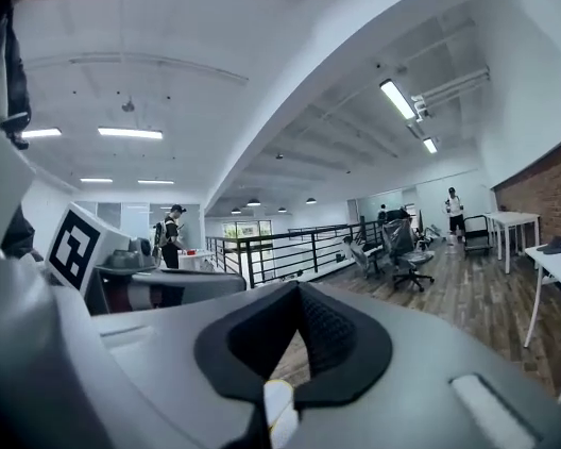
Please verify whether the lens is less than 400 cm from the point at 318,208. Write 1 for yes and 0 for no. 0
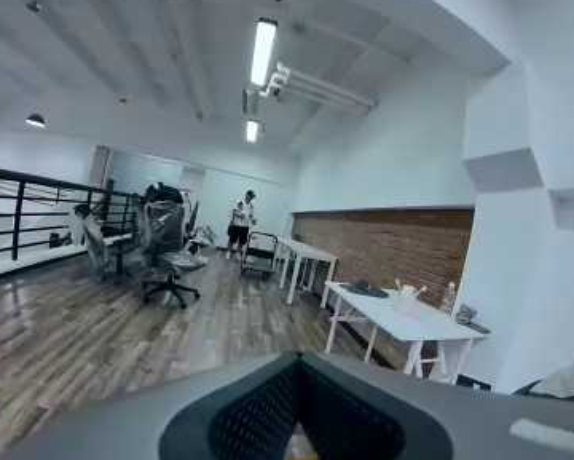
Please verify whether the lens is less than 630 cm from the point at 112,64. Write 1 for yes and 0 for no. 1
